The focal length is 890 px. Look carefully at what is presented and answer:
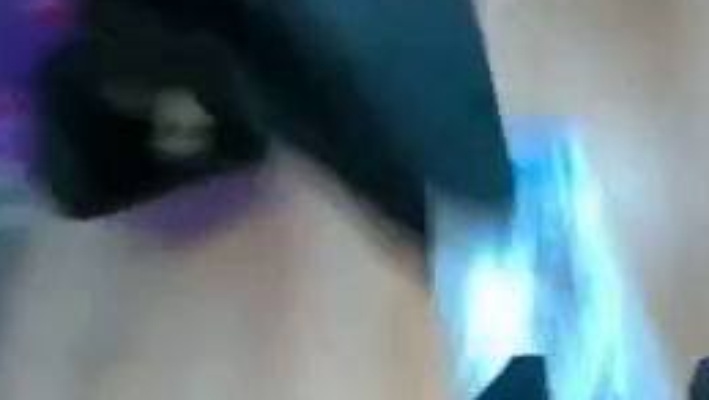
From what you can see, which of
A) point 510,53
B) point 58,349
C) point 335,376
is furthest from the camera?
point 58,349

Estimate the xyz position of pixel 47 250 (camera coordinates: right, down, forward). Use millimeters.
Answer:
(-168, 30, 552)

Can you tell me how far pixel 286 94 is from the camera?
15.2 centimetres

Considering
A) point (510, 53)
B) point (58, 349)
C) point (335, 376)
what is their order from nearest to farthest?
1. point (335, 376)
2. point (510, 53)
3. point (58, 349)

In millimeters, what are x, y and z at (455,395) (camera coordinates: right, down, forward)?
(43, 82, 371)

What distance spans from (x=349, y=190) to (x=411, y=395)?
0.820 ft

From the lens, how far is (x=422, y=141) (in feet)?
0.453

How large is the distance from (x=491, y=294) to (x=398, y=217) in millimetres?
20

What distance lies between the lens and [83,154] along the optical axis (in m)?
0.213

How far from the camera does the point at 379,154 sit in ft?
0.458

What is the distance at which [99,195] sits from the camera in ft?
0.722

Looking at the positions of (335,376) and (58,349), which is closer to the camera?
(335,376)

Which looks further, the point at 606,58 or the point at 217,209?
the point at 217,209

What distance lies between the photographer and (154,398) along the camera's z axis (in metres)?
0.453

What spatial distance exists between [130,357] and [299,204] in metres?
0.113

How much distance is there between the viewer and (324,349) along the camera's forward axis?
16.47 inches

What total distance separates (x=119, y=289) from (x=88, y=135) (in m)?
0.306

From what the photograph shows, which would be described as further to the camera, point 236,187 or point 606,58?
point 236,187

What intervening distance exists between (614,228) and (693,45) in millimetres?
102

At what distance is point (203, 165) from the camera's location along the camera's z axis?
23.7cm

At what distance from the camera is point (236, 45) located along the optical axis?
0.157 metres

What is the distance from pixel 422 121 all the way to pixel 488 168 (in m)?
0.013

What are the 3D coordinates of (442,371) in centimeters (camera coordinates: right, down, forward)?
(3.8, 7.3, 38.1)
